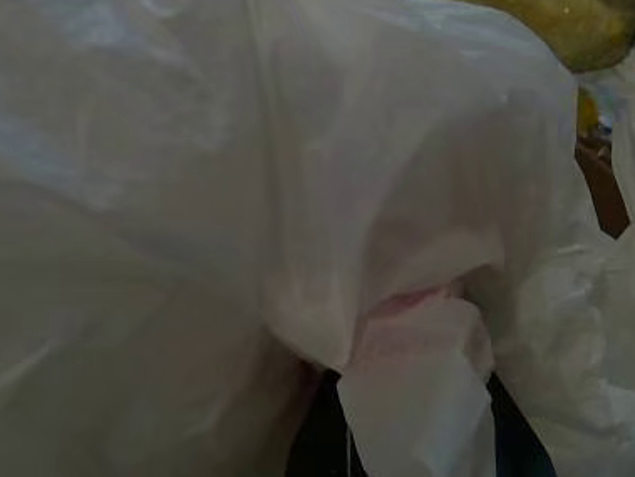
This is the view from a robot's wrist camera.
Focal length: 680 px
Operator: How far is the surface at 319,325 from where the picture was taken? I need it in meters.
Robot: About 0.075 m.
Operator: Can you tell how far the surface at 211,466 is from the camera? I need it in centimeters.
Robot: About 8.7 cm.
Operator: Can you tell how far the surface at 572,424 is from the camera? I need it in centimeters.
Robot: About 9.8 cm.
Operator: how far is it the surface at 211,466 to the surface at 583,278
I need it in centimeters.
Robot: About 6.0 cm.
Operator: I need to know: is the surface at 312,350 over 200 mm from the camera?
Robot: Nope.
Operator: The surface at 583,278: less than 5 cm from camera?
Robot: Nope.
